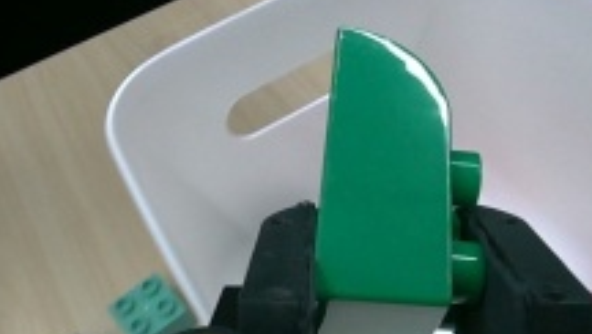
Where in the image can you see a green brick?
(385, 182)

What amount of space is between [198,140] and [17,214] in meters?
0.19

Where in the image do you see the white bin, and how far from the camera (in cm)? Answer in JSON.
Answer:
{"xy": [168, 91], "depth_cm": 23.8}

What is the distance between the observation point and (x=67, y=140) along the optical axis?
16.74 inches

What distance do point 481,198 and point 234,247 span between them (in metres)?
0.14

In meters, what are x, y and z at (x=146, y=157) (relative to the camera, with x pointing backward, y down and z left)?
(-0.232, -0.003, 0.057)

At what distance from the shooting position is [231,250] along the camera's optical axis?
299 mm

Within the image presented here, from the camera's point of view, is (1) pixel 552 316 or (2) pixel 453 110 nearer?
(1) pixel 552 316

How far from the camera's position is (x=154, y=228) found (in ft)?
0.58

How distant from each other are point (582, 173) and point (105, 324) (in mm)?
260

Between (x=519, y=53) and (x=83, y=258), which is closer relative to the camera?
(x=519, y=53)

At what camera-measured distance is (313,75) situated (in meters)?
0.43

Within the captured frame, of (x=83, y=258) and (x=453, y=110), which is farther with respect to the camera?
(x=83, y=258)

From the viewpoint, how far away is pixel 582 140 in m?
0.26

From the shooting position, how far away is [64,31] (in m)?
0.74

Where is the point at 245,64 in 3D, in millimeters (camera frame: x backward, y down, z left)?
(-253, -42, 21)

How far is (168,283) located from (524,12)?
233mm

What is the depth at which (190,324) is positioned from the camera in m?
0.32

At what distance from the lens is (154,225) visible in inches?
7.02
